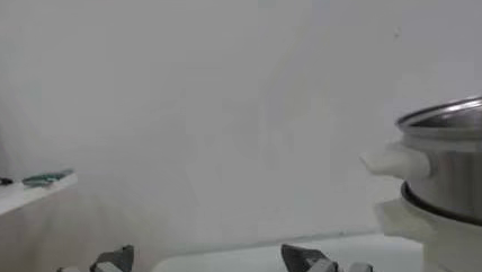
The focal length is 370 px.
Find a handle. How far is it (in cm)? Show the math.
Location: (396, 160)
Endpoints: (362, 154), (431, 166)
Apparent size = √((431 − 362)² + (166 − 154)²) = 70 px
Physical size ≈ 6.4 cm
Depth = focal length × physical size ÷ apparent size = 370 × 6.4 ÷ 70 = 33.8 cm
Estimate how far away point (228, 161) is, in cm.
69.3
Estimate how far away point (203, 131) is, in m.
0.693
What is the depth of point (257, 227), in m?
0.704
